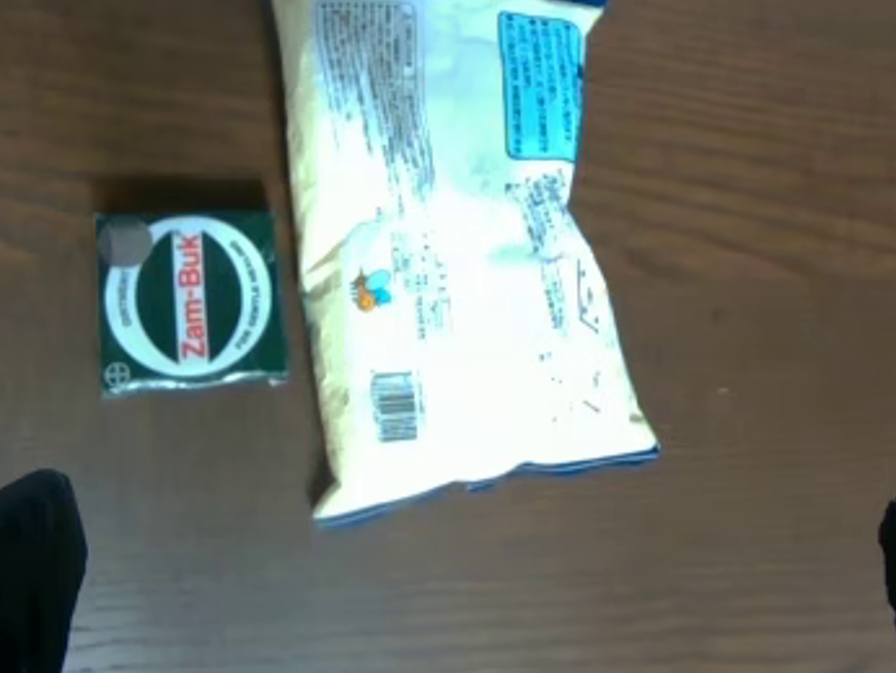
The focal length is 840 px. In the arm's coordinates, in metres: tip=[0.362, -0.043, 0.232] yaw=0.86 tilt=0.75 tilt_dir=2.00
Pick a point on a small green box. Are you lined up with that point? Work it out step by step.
Small green box: at (190, 262)
Where the gripper would land if lowered vertically: (240, 436)
Gap right in the image ~ -0.024 m
Gap up in the image ~ 0.060 m
Image right, in the arm's axes = (cos(yaw), sin(yaw)) = (cos(0.86), sin(0.86)) = (0.652, 0.758)
Image up, in the arm's axes = (-sin(yaw), cos(yaw)) = (-0.758, 0.652)
Move = gap right * image right + gap up * image up = -0.024 * (0.652, 0.758) + 0.060 * (-0.758, 0.652) = (-0.061, 0.021) m
New position = tip + move = (0.362, -0.043) + (-0.061, 0.021) = (0.301, -0.022) m
Length of the move = sqrt((-0.061)**2 + 0.021**2) = 0.065 m
Lined up (within 0.02 m)? 0.065 >= 0.02, so no
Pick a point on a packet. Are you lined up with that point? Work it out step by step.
Packet: at (472, 374)
Where the gripper would land if lowered vertically: (240, 436)
Gap right in the image ~ 0.074 m
Gap up in the image ~ 0.023 m
Image right, in the arm's axes = (cos(yaw), sin(yaw)) = (cos(0.86), sin(0.86)) = (0.652, 0.758)
Image up, in the arm's axes = (-sin(yaw), cos(yaw)) = (-0.758, 0.652)
Move = gap right * image right + gap up * image up = 0.074 * (0.652, 0.758) + 0.023 * (-0.758, 0.652) = (0.031, 0.071) m
New position = tip + move = (0.362, -0.043) + (0.031, 0.071) = (0.393, 0.028) m
Length of the move = sqrt(0.031**2 + 0.071**2) = 0.077 m
Lined up (within 0.02 m)? 0.077 >= 0.02, so no
